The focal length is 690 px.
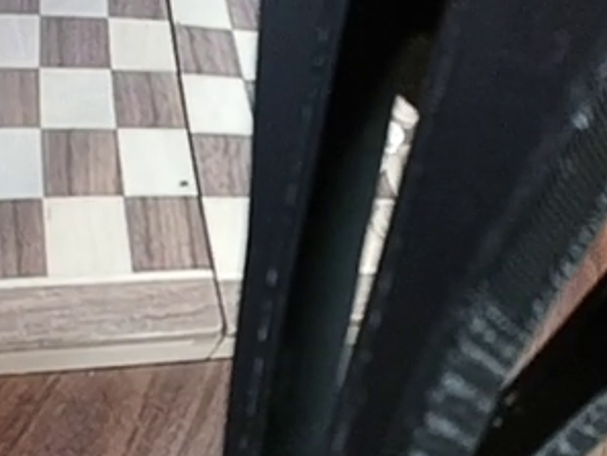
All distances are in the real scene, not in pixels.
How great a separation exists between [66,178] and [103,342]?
6.2cm

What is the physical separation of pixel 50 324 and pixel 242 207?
0.285ft

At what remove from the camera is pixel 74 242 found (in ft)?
0.746

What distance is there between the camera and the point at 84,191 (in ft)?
0.784

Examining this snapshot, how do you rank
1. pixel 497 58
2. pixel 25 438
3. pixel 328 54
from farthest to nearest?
pixel 25 438, pixel 328 54, pixel 497 58

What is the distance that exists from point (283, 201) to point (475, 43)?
2.8cm

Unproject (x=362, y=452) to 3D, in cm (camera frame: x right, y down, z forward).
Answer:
(0.5, 1.9, 5.7)

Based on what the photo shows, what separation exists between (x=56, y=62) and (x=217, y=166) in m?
0.080

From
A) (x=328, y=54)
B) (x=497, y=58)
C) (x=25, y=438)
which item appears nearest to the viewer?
(x=497, y=58)

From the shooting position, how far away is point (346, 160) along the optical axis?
7.3 centimetres

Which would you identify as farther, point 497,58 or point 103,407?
point 103,407

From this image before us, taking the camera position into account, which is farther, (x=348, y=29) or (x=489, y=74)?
(x=348, y=29)

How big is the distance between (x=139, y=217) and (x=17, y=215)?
0.044m

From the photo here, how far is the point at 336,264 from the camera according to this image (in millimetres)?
75

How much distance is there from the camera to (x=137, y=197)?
0.807 ft

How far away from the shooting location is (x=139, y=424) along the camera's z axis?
230 mm

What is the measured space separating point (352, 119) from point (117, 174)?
19.0cm

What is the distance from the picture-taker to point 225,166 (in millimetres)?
268

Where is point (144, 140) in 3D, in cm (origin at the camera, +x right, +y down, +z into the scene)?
(-6.1, -3.4, 25.9)

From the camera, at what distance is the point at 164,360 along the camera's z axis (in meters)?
0.241

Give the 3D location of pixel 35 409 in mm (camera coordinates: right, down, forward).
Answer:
(-92, 60, 218)

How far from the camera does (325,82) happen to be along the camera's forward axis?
0.070 meters

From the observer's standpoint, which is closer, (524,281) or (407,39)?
(524,281)
